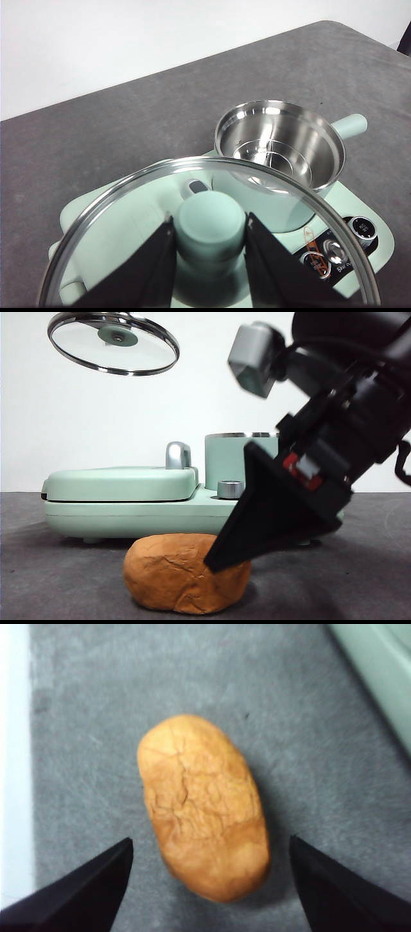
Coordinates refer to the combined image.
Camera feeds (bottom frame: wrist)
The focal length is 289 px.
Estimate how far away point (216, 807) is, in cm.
12.1
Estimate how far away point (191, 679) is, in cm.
20.5
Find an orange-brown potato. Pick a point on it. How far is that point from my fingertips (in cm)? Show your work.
Where the fingertips would meet: at (213, 846), depth ≈ 12.3 cm
Orange-brown potato: at (202, 804), depth ≈ 12.1 cm
Ahead = object depth − fingertip depth = 12.1 − 12.3 = -0.2 cm
Right of the fingertips ≈ -0.4 cm
Down from the fingertips ≈ -1.8 cm
Total distance = √(ahead² + right² + down²) = √((-0.2)² + (-0.4)² + (-1.8)²) = 1.9 cm
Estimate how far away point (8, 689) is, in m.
0.216
